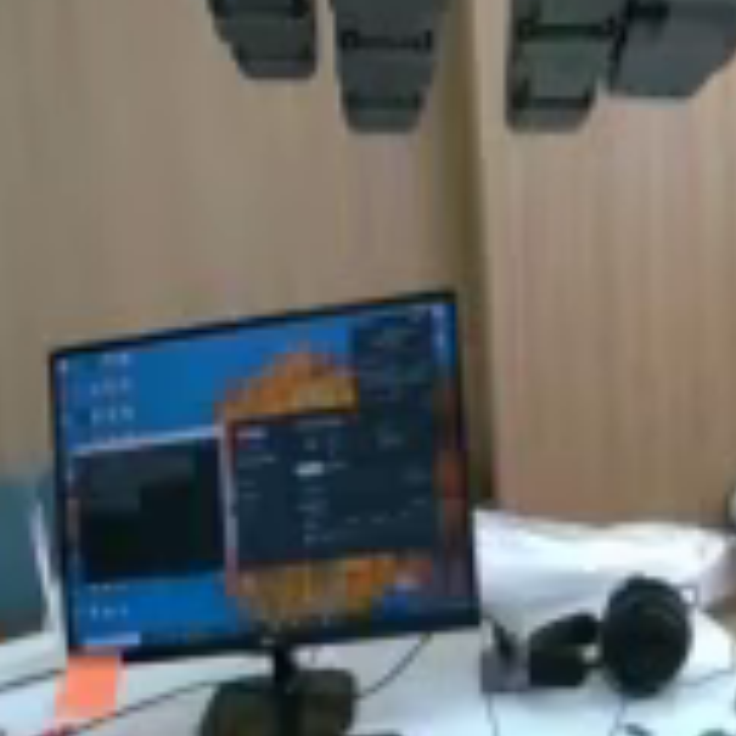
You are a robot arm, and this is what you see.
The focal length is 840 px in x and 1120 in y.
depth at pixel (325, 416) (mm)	1072
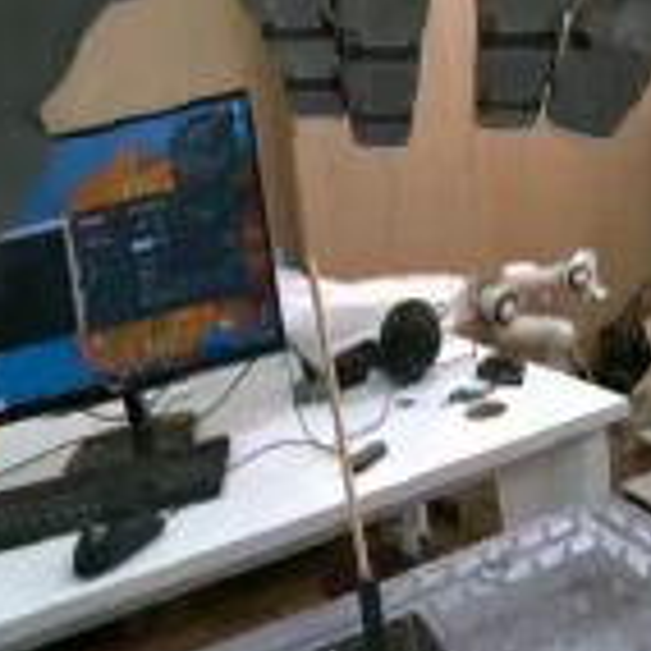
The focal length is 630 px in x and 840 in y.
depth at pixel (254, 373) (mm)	1323
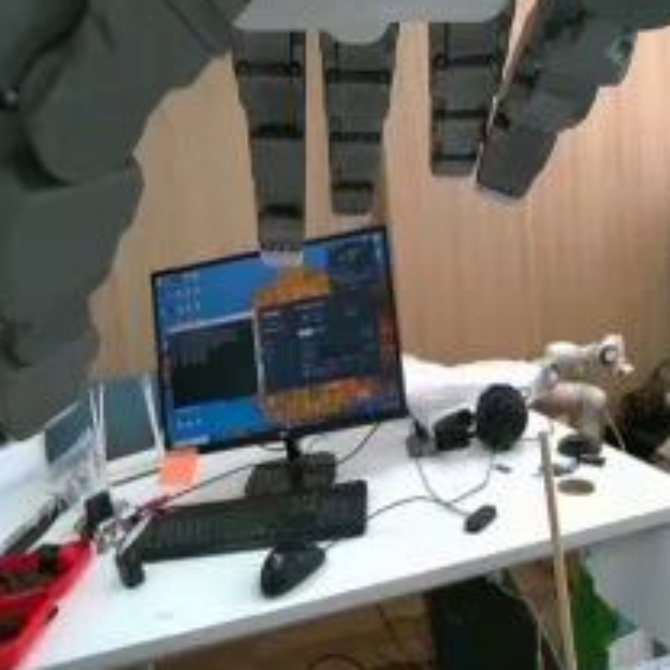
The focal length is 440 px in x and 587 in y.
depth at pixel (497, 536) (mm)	670
